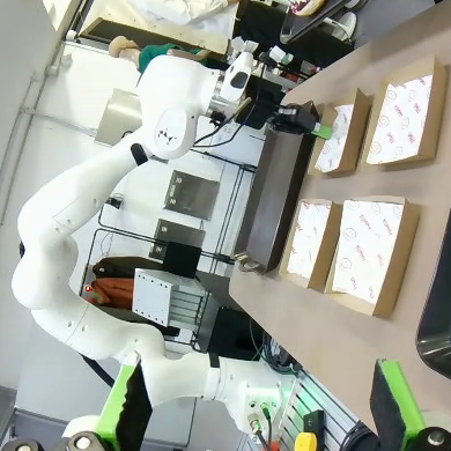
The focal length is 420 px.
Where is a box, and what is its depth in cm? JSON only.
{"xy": [385, 233], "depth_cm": 50.3}
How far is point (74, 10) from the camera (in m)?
3.694
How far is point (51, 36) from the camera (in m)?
3.373
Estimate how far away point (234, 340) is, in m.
1.794
